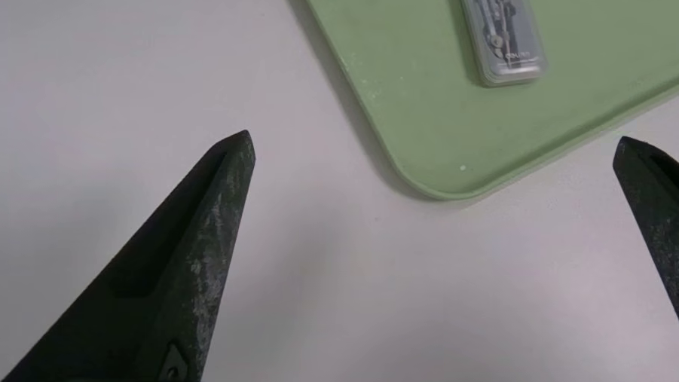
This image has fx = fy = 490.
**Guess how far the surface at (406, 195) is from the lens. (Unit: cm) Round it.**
25 cm.

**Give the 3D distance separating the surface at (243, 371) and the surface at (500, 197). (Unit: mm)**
149 mm.

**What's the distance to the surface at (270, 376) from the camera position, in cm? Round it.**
23 cm.

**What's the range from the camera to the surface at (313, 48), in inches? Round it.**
10 in.

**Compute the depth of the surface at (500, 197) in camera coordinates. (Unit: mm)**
247 mm.

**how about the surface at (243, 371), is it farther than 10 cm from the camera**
Yes.

